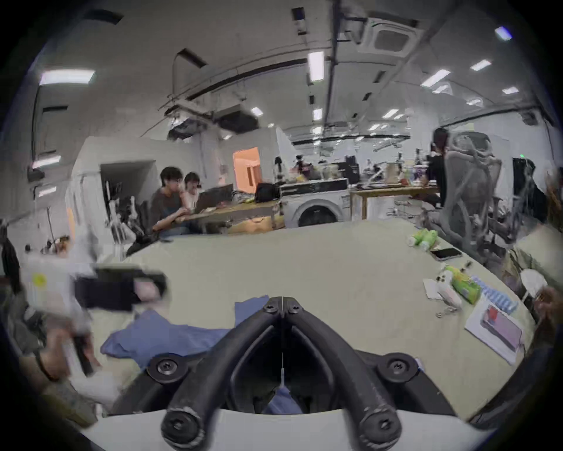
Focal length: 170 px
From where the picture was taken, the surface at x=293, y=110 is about 6.63 m away.
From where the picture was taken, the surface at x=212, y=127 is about 5.40 m away.
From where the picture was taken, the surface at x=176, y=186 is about 1.48 m away.
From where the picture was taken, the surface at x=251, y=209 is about 1.30 m away.
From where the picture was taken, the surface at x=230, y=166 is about 6.21 m away.
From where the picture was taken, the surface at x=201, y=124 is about 4.94 m away.
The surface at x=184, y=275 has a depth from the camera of 0.62 m.
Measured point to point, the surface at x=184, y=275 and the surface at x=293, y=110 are 8.28 m apart.
